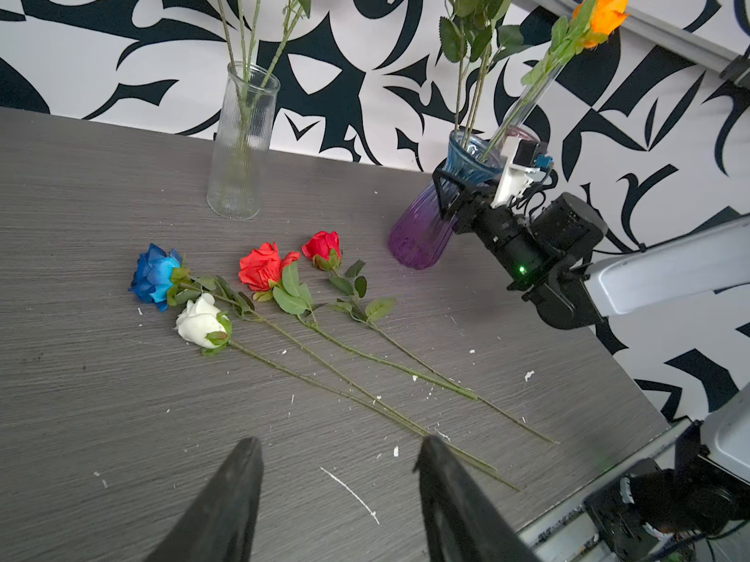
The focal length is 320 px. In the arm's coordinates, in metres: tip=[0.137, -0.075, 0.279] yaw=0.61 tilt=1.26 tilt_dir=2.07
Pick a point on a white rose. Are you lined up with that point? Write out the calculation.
White rose: pixel (196, 321)
Spot straight below the gripper: (229, 560)
Offset right in the picture ≈ -0.082 m
Offset up in the picture ≈ 0.187 m
Picture right, in the arm's axes = (cos(yaw), sin(yaw)) = (cos(0.61), sin(0.61)) = (0.820, 0.573)
Picture up, in the arm's axes = (-sin(yaw), cos(yaw)) = (-0.573, 0.820)
Move = offset right × picture right + offset up × picture up = -0.082 × (0.820, 0.573) + 0.187 × (-0.573, 0.820) = (-0.174, 0.106) m
Goal = tip + move = (0.137, -0.075) + (-0.174, 0.106) = (-0.037, 0.031) m
Distance to move = √((-0.174)² + 0.106²) = 0.204 m
Lined up (within 0.02 m)? 0.204 ≥ 0.02, so no
